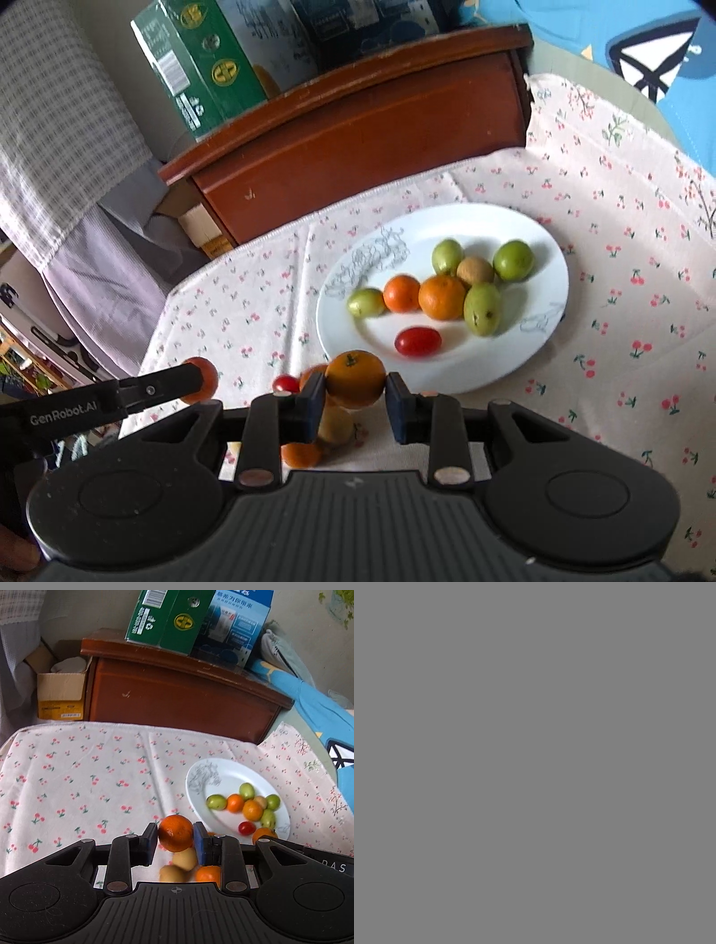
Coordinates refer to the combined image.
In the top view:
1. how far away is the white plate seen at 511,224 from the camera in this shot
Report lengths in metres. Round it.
Approximately 0.27 m.
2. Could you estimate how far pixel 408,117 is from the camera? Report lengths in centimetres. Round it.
I'd say 35 cm.
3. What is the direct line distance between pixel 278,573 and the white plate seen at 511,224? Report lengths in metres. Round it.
0.30 m or so.
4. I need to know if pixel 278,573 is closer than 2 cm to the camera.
no
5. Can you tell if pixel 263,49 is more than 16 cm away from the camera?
yes
